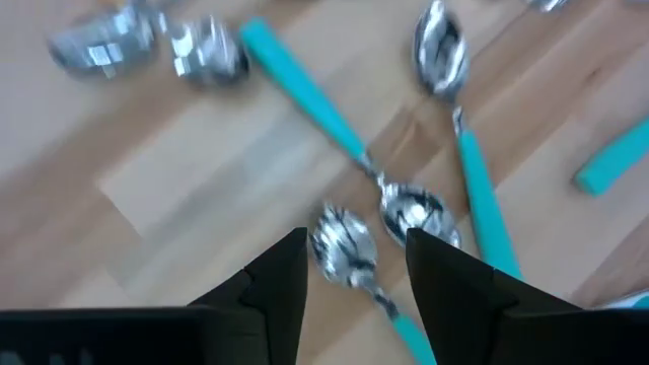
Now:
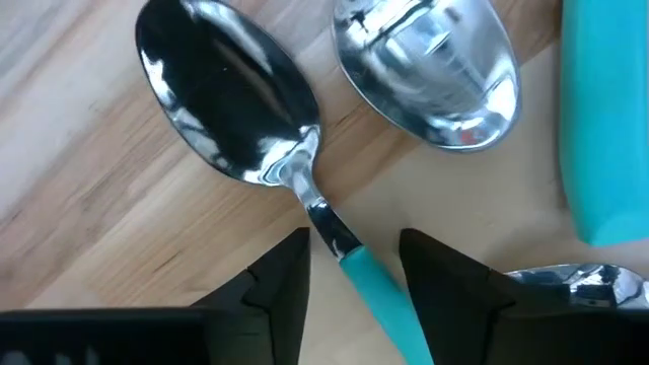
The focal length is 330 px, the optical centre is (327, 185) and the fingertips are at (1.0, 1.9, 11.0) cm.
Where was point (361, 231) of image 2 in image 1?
[402, 305]
